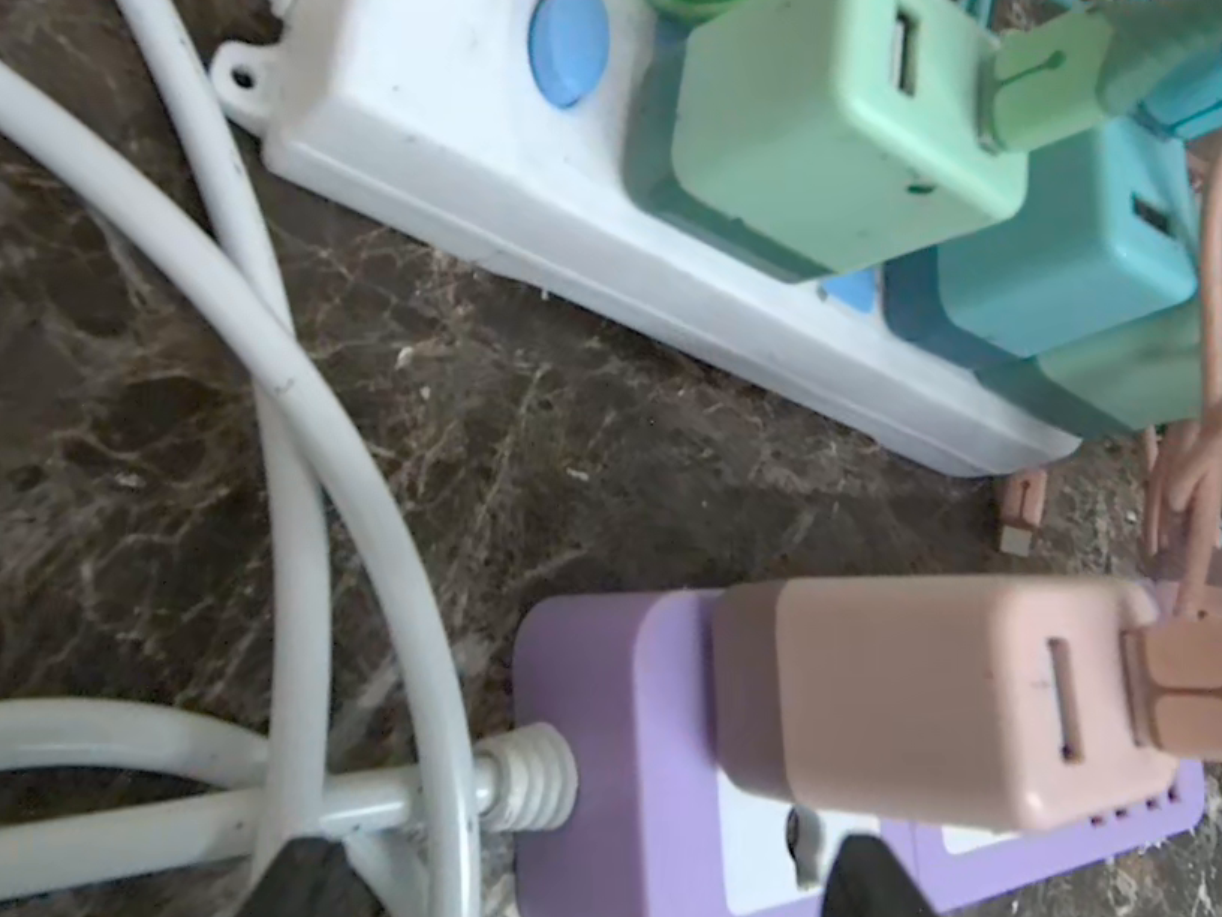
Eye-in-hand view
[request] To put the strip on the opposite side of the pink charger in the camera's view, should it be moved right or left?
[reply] right
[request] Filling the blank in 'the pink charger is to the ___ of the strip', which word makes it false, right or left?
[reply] left
